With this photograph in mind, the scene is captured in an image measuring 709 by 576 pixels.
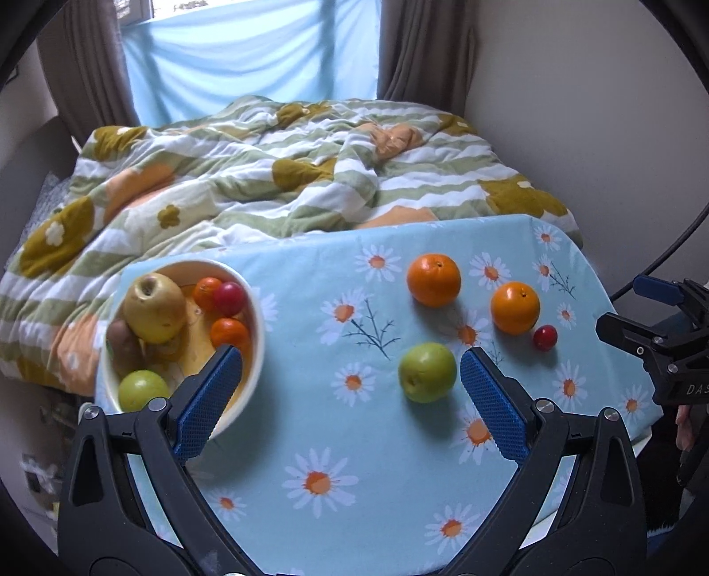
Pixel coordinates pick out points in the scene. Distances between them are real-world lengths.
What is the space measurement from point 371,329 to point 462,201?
0.47 metres

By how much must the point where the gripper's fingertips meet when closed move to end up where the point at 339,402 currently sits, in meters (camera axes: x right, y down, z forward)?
(-0.012, 0.083, 0.094)

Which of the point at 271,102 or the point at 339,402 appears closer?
the point at 339,402

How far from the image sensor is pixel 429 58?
99.7 cm

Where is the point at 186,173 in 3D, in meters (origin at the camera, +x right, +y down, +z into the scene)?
(-0.511, -0.301, 0.693)

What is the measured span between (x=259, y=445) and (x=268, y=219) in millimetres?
501

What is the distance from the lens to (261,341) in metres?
0.22

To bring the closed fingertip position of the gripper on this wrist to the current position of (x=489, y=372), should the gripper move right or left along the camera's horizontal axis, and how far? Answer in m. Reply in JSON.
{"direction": "right", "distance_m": 0.051}

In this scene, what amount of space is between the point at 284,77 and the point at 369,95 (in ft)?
1.56

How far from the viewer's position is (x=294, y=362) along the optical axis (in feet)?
0.80

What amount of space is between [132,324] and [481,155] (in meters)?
0.95

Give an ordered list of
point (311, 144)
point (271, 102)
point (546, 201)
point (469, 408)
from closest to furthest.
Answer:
point (469, 408), point (546, 201), point (311, 144), point (271, 102)

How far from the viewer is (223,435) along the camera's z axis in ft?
0.64

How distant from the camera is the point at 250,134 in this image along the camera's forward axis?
0.84 m

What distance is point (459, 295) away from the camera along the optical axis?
0.966 ft

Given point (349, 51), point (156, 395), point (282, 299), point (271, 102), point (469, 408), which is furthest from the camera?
point (349, 51)

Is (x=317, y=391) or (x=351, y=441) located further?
(x=317, y=391)

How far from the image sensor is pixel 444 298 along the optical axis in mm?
261

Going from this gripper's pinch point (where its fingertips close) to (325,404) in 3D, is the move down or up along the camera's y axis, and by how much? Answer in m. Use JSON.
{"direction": "down", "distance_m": 0.085}

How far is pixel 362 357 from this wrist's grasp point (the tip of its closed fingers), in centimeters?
12.9

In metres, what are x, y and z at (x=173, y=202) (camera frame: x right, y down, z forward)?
(-0.462, -0.176, 0.580)

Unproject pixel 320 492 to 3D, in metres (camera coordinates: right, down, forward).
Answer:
(-0.027, 0.188, 0.173)

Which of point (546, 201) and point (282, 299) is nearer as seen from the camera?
point (282, 299)

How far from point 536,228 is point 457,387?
1.000 feet

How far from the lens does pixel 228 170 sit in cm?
67.3

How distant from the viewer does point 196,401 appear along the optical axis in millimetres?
71

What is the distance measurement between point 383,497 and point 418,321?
0.589ft
